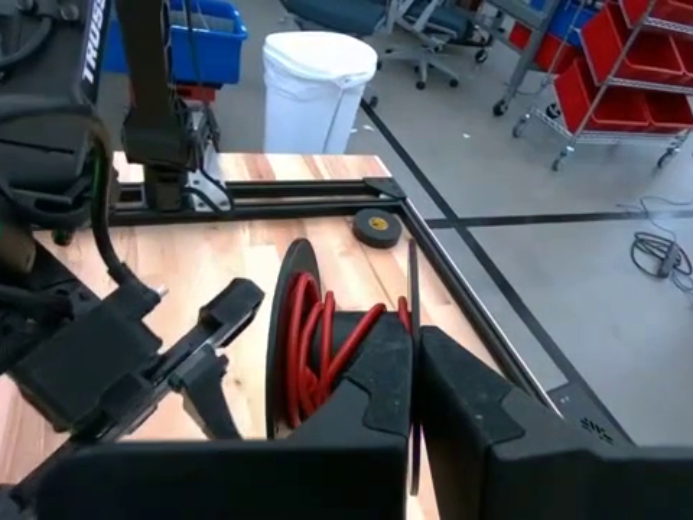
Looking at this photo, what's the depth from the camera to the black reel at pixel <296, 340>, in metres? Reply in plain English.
Relative to the camera, the black reel at pixel <296, 340> sits at a depth of 0.11 metres.
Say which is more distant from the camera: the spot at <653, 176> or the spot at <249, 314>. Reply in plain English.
When the spot at <653, 176> and the spot at <249, 314> are compared by camera distance, the farther is the spot at <653, 176>.
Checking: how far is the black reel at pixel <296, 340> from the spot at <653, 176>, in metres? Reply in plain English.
A string stretched from the black reel at pixel <296, 340> to the spot at <653, 176> would measure 3.85 metres.
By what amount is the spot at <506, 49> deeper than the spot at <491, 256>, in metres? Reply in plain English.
The additional distance from the camera to the spot at <506, 49>, beyond the spot at <491, 256>, is 2.52 metres.
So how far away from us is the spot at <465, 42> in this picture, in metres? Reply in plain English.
From the lens, the spot at <465, 42> is about 3.95 metres away.
